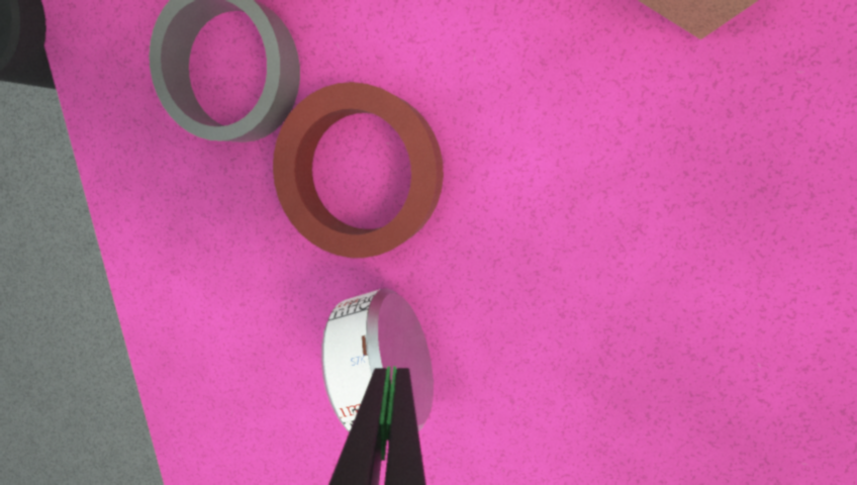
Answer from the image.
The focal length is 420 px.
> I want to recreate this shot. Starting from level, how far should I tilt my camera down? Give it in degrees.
74
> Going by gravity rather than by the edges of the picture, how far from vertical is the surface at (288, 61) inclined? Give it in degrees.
0
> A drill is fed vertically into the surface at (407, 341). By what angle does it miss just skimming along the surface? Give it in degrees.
0
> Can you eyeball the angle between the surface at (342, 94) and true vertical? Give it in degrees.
90
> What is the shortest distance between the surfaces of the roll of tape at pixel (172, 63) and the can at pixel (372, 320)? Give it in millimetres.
122
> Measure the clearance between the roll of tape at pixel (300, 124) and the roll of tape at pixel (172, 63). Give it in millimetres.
12
